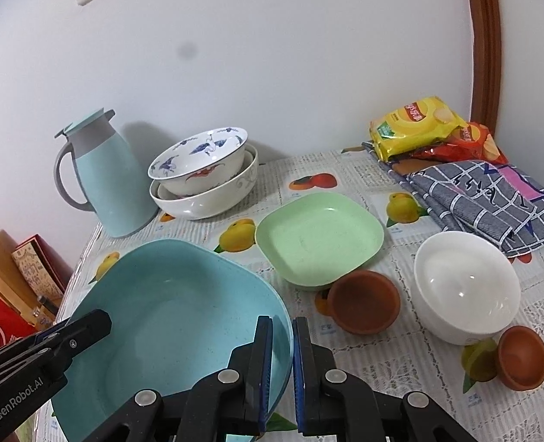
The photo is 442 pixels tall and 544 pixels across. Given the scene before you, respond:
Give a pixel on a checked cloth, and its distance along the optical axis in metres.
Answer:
[488,200], 0.303 metres

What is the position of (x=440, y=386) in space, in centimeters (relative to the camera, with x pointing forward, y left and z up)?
(17.2, -15.4, -14.6)

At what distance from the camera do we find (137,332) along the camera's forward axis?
152mm

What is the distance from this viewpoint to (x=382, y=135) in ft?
1.43

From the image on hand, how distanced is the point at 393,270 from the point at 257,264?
169mm

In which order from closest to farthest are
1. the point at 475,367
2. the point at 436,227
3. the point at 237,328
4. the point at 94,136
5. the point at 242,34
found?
the point at 237,328, the point at 475,367, the point at 436,227, the point at 94,136, the point at 242,34

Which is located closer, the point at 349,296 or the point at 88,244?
the point at 349,296

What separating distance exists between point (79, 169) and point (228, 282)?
1.331 feet

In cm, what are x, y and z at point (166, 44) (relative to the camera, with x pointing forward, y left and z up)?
(39.6, 19.9, 34.2)

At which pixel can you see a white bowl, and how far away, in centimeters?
(466, 286), 23.8 centimeters

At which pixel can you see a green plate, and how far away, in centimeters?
(320, 238), 34.9 centimeters

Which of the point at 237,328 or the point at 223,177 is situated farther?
the point at 223,177

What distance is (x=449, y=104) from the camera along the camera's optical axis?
1.672 feet

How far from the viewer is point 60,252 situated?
62.3cm

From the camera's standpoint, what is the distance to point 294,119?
52.0 cm

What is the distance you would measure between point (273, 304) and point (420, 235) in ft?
0.93

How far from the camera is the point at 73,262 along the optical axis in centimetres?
64.9

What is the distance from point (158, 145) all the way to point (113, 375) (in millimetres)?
478

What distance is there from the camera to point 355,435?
0.146ft

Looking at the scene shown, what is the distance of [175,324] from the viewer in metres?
0.15
